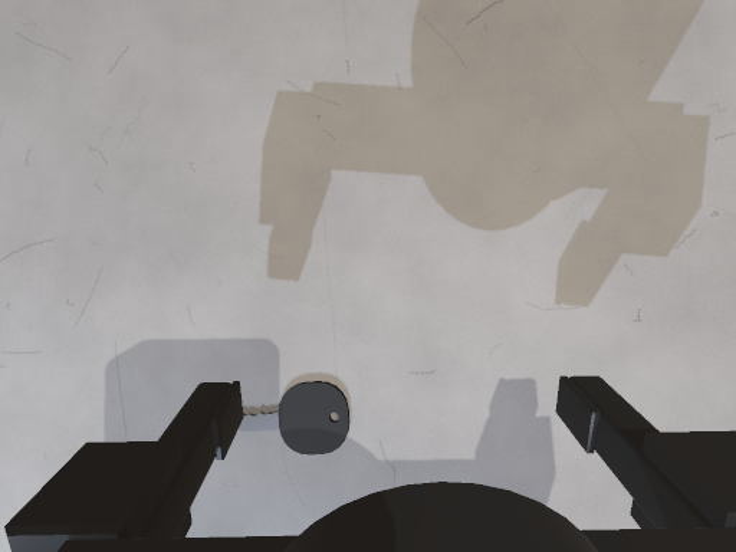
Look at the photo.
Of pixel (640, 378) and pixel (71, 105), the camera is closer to pixel (640, 378).
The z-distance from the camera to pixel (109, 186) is 7.1 inches.
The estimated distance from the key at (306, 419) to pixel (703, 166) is 7.1 inches.
